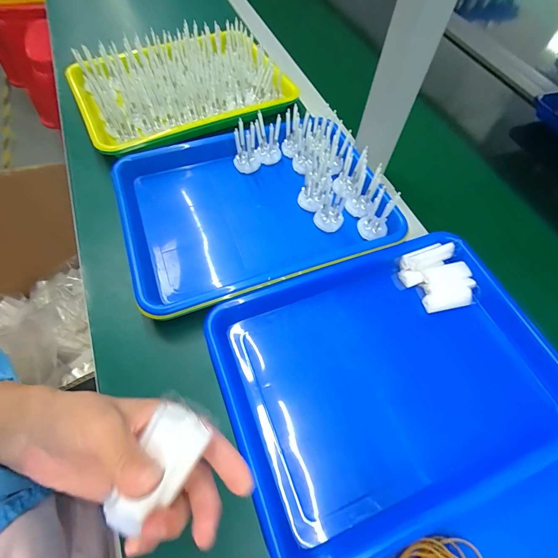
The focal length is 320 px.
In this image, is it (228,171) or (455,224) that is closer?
(228,171)

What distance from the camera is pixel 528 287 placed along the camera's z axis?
0.778 meters

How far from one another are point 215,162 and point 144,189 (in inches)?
4.20

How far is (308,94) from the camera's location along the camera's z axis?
117.1 cm

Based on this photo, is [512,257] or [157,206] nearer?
[157,206]

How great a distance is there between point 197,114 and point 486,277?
487 millimetres

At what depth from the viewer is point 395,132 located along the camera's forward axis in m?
0.436

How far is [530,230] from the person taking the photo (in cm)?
73.0

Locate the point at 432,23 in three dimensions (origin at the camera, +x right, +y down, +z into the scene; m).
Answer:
(0.154, -0.255, 0.321)

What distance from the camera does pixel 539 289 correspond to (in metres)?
0.756

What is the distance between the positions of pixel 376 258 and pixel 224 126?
1.041 feet

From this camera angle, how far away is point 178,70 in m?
0.525

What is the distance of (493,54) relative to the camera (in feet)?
4.785

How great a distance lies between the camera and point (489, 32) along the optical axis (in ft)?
4.501

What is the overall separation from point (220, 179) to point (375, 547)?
1.457ft

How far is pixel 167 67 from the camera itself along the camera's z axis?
0.519 meters

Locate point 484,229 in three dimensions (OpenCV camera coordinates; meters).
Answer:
(0.517, -0.125, 0.807)

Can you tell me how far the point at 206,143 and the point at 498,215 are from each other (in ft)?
2.316

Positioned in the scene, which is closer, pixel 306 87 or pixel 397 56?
pixel 397 56

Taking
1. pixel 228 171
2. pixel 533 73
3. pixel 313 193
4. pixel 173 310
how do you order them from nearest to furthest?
pixel 173 310 → pixel 313 193 → pixel 228 171 → pixel 533 73

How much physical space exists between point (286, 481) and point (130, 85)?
2.021ft

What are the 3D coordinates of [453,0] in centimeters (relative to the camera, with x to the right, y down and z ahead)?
(16.8, -26.7, 30.8)

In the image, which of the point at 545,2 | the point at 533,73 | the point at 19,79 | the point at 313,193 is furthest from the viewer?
the point at 19,79
